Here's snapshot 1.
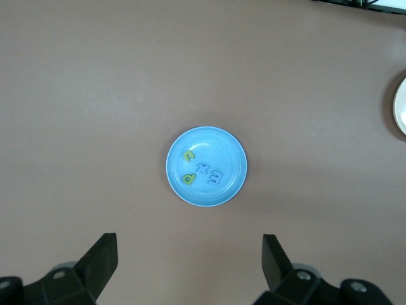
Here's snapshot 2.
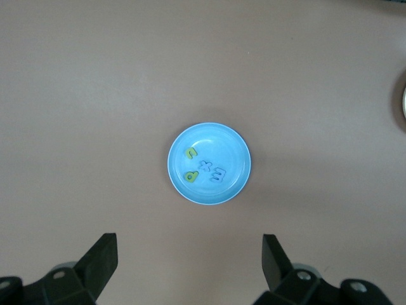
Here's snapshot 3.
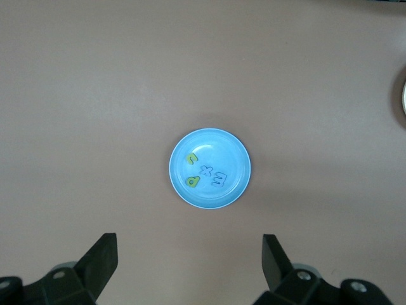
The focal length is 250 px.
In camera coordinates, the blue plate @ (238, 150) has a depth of 0.609 metres.
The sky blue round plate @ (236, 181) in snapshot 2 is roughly 0.200 metres across.
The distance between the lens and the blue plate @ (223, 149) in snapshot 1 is 0.624 metres.
